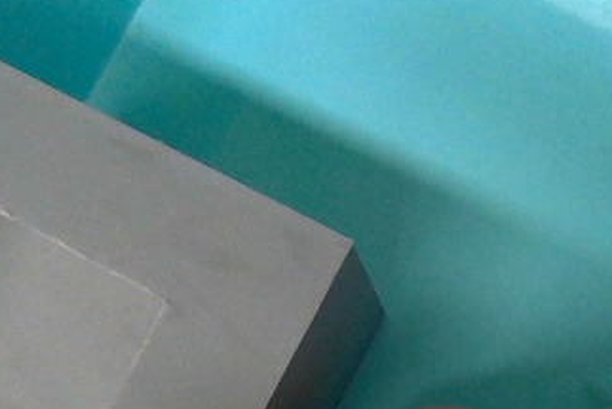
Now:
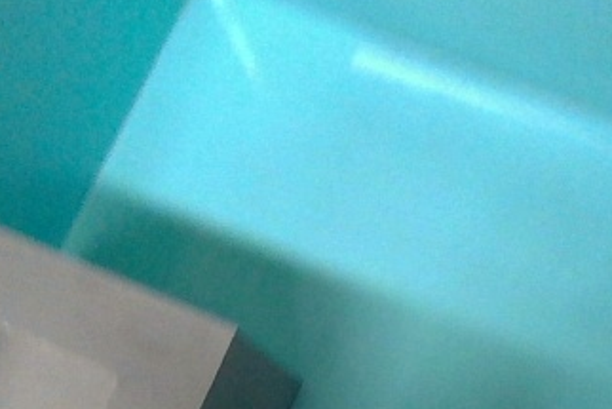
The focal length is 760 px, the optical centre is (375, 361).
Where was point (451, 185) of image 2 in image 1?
[597, 68]
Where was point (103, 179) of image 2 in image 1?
[140, 24]
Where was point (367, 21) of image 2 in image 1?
out of view
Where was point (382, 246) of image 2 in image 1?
[500, 143]
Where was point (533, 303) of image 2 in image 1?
out of view
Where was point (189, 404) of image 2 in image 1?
[273, 350]
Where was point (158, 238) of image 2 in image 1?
[205, 109]
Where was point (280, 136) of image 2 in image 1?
out of view
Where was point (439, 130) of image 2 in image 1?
out of view
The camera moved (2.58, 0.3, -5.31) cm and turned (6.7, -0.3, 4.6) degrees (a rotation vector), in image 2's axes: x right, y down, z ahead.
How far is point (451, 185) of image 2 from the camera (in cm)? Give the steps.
In image 1: (597, 68)
Lens distortion: small
Corrected for the turn = (597, 68) rotated by (-6.7, 0.3, -4.6) degrees = (573, 150)
Disparity in x = 573 - 451 = 122 px
Pixels from centre = 573 - 375 = 198 px
Depth = (focal length * move right - pixels from centre * move ahead) / disparity = (760 * 2.58 - 198 * (-5.31)) / 122 = (1960.8 - (-1051.38)) / 122 = 3012.18 / 122 = 24.7 cm
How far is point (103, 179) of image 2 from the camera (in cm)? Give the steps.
In image 1: (140, 24)
Lens distortion: small
Corrected for the turn = (140, 24) rotated by (-6.7, 0.3, -4.6) degrees = (132, 144)
Disparity in y = 144 - 179 = -35 px
Pixels from centre = 144 - 361 = -217 px
Depth = (focal length * move down - pixels from centre * move ahead) / disparity = (760 * 0.3 - (-217) * (-5.31)) / (-35) = (228 - 1152.27) / (-35) = -924.27 / (-35) = 26.4 cm
